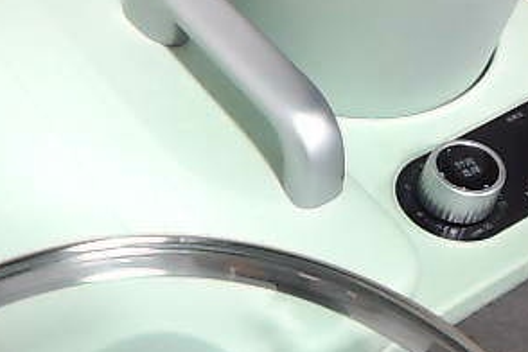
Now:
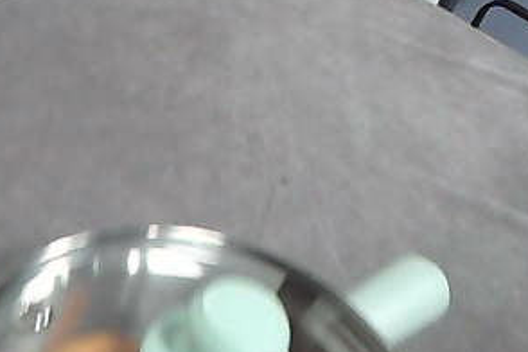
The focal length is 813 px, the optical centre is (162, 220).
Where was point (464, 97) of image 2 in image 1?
out of view
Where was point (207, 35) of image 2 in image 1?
out of view
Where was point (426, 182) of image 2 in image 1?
out of view
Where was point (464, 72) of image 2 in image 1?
out of view
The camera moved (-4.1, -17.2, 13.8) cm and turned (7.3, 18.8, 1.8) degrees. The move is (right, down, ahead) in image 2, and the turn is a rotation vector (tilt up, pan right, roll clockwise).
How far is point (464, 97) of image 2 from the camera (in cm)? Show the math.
In image 1: out of view, so can't triangulate
Depth by eye ≈ 72.2 cm
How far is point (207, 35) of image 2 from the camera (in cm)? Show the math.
In image 1: out of view, so can't triangulate
Depth by eye ≈ 69.8 cm
